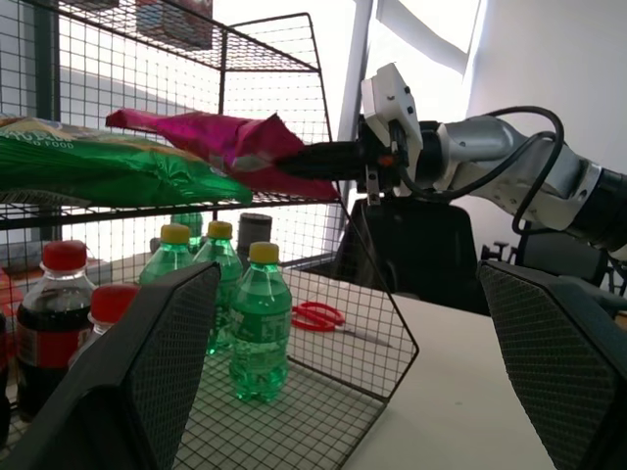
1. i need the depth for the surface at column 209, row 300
I'd estimate 0.094 metres.
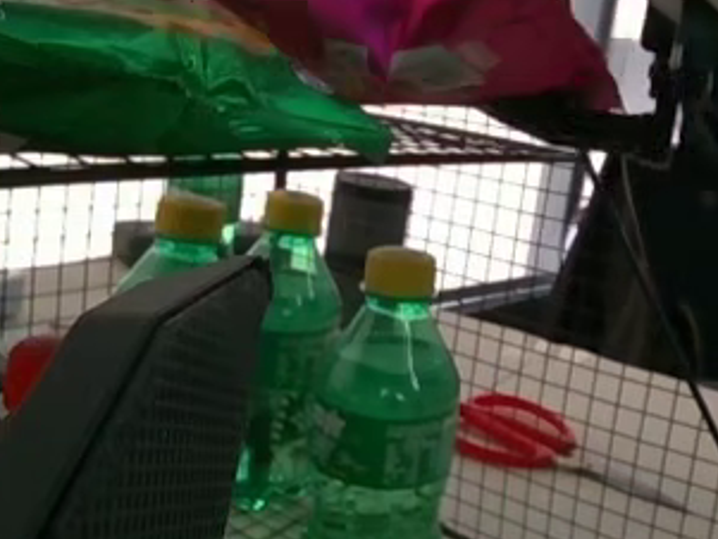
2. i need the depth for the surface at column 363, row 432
I'd estimate 0.372 metres.
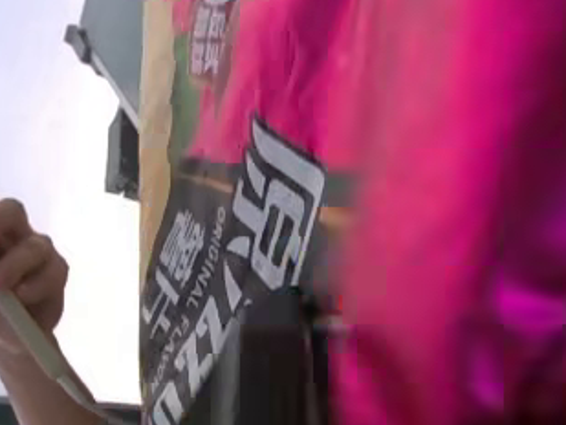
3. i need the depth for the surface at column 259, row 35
I'd estimate 0.120 metres.
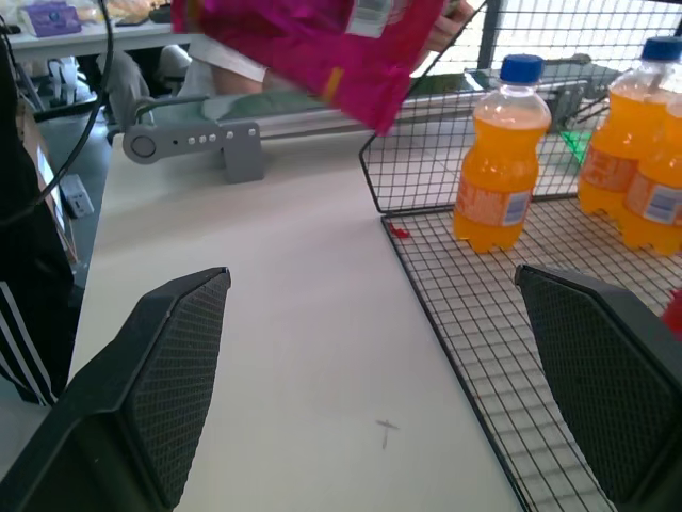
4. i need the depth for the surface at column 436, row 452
I'd estimate 0.228 metres.
